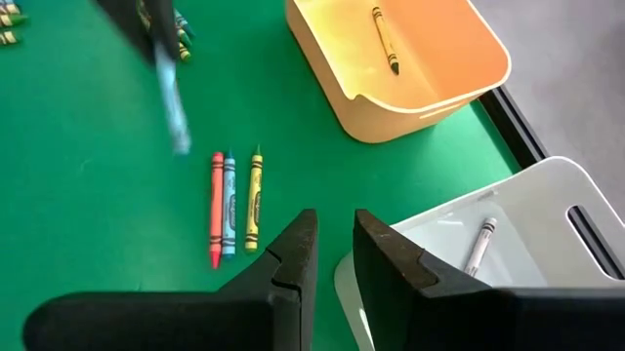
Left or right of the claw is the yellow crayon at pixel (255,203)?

Left, I think.

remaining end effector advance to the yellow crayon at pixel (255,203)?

Around 13.3 cm forward.

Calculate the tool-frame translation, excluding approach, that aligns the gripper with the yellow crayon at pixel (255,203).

The gripper should go 5.4 cm left and 5.3 cm down.

